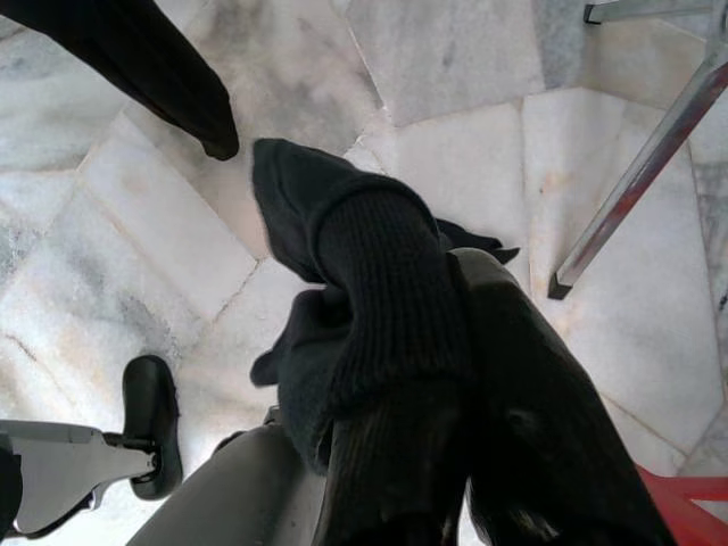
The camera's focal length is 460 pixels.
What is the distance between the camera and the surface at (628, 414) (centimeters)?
About 63.6 centimeters from the camera.
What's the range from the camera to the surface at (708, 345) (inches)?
About 25.3 inches.
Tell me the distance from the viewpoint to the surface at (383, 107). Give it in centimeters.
Looks like 67.0 centimeters.
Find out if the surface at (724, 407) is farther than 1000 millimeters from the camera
no
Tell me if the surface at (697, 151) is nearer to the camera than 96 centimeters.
yes
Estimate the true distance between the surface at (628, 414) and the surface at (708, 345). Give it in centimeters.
The distance is about 15.0 centimeters.
